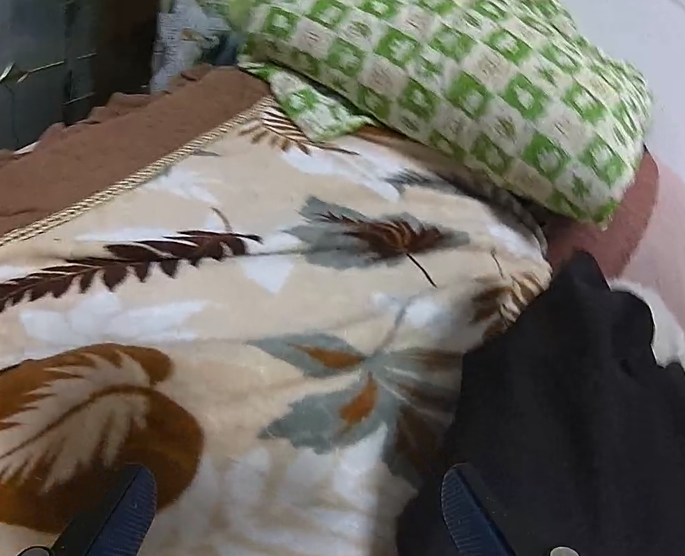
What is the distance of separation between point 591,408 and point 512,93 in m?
0.325

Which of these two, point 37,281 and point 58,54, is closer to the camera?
point 37,281

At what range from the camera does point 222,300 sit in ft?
0.908

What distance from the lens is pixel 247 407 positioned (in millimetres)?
210

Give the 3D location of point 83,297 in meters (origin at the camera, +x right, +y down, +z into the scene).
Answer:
(-0.163, 0.007, 0.238)

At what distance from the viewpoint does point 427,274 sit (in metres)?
0.377

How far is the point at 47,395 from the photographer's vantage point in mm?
163

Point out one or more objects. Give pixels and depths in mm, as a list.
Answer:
- leaf-patterned blanket (164, 321): 249 mm
- black garment (603, 446): 157 mm
- green checked cloth (443, 49): 397 mm

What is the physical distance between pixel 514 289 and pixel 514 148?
14.3 centimetres

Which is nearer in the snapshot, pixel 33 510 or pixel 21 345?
pixel 33 510

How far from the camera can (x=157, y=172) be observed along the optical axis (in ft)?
1.200

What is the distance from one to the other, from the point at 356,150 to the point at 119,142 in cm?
25.8

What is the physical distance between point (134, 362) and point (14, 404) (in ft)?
0.224

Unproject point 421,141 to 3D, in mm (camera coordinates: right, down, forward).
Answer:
(92, -160, 477)

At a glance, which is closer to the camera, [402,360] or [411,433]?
[411,433]

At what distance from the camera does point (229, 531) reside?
16.3 cm

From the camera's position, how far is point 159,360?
0.651ft

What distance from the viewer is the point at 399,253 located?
0.382 m
